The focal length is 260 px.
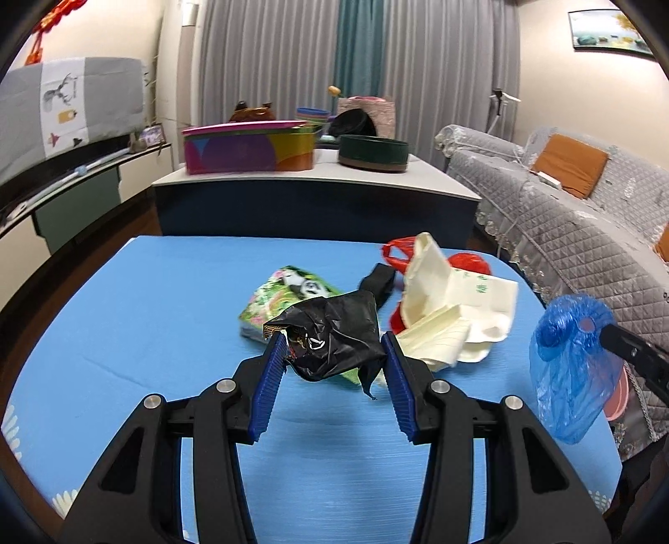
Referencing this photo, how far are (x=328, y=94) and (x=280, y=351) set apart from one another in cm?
218.5

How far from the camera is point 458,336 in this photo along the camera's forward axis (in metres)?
0.18

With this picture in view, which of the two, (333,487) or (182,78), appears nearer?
(333,487)

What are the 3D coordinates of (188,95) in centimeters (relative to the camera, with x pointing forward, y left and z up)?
(132.9, 107.5, 130.1)

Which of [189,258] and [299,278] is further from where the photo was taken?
[189,258]

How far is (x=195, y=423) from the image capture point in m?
0.05

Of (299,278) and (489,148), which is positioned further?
(489,148)

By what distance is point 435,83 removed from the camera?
1615 mm

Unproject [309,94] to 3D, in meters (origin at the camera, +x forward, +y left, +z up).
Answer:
(1.718, 0.206, 1.438)

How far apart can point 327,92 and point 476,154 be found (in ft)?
4.09

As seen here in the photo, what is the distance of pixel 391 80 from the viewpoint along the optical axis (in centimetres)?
163.2

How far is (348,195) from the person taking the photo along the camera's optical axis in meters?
0.38

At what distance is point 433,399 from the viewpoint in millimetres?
69

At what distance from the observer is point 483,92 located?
1603 mm

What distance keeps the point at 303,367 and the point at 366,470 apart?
110 millimetres

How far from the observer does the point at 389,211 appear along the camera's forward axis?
1.278 ft

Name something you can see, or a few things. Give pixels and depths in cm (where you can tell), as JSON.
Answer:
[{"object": "blue plastic cover", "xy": [572, 364]}, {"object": "dark counter", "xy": [317, 196], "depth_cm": 37.9}, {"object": "green panda snack bag", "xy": [289, 288], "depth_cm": 24.1}, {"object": "crumpled black wrapper", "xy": [335, 331], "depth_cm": 11.4}, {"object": "small black roll", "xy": [378, 282], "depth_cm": 27.2}, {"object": "green round tin", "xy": [373, 153], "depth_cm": 41.7}]

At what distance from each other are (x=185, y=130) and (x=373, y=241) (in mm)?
382
